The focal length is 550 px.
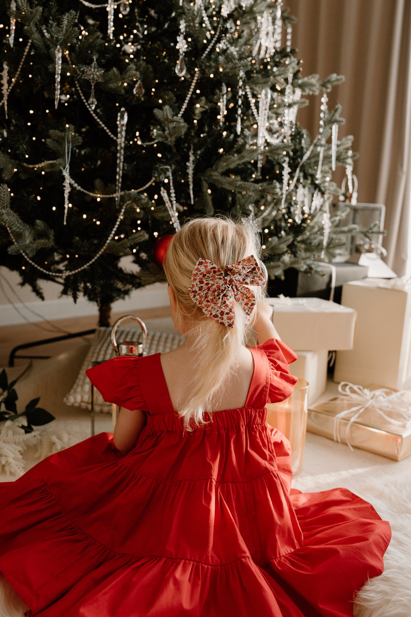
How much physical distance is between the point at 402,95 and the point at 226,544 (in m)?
2.91

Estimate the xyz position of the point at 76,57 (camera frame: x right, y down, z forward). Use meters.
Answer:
(-0.39, -0.75, 1.65)

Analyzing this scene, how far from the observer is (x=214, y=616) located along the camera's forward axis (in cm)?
90

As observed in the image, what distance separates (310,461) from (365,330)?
2.23 ft

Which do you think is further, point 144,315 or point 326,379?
point 144,315

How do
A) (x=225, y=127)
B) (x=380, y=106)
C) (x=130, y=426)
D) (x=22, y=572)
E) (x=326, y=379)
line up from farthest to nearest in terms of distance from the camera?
(x=380, y=106)
(x=326, y=379)
(x=225, y=127)
(x=130, y=426)
(x=22, y=572)

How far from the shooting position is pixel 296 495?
49.8 inches

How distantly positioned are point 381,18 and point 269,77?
5.88 feet

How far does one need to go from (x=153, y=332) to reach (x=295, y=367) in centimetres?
54

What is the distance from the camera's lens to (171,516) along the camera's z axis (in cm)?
101

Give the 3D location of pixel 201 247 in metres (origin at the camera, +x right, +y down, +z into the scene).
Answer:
(-0.01, -0.12, 1.05)

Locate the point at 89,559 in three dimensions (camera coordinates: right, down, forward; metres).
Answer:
(-0.21, 0.46, 1.00)

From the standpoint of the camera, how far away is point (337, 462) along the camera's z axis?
1.67m

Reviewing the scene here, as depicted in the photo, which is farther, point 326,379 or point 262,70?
point 326,379

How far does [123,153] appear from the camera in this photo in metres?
1.78

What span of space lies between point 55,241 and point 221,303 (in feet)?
3.21

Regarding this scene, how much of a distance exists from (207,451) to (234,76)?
4.17 ft

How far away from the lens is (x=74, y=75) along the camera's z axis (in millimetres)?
1664

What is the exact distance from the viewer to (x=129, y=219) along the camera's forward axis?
1.74 metres

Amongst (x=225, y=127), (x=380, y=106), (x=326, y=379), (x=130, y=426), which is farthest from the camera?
(x=380, y=106)

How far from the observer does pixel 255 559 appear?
1.03 m

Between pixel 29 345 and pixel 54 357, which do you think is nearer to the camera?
pixel 54 357

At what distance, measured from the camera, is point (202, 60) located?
180 cm
